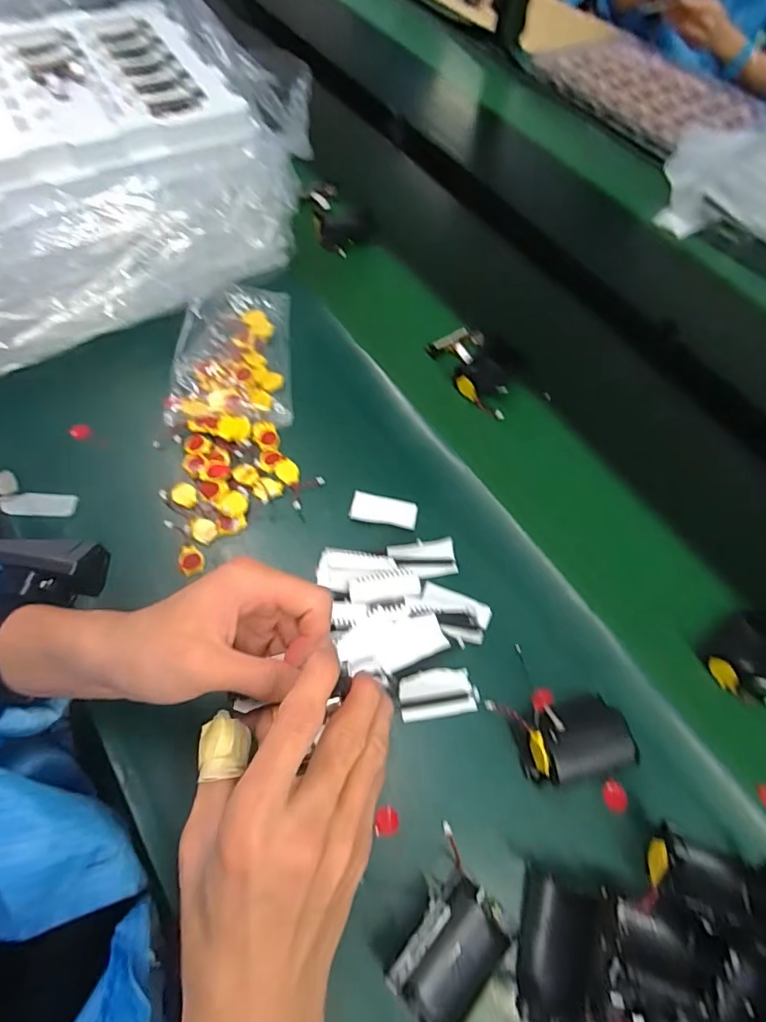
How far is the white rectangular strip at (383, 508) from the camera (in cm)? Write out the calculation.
Edge pixels: (350, 504), (417, 518)
Real span ≈ 6.1 cm
Span in pixels = √((417 − 350)² + (518 − 504)²) = 68 px
Focal length ≈ 520 px
Distance = focal length × real span ÷ span in pixels = 520 × 6.1 ÷ 68 = 46.6 cm
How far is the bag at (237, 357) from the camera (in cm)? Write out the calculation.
Edge pixels: (248, 287), (249, 419)
Real span ≈ 13.4 cm
Span in pixels = √((249 − 248)² + (419 − 287)²) = 132 px
Distance = focal length × real span ÷ span in pixels = 520 × 13.4 ÷ 132 = 52.8 cm
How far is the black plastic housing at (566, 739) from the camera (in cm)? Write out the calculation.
Edge pixels: (518, 757), (627, 723)
Real span ≈ 8.0 cm
Span in pixels = √((627 − 518)² + (757 − 723)²) = 114 px
Distance = focal length × real span ÷ span in pixels = 520 × 8.0 ÷ 114 = 36.5 cm
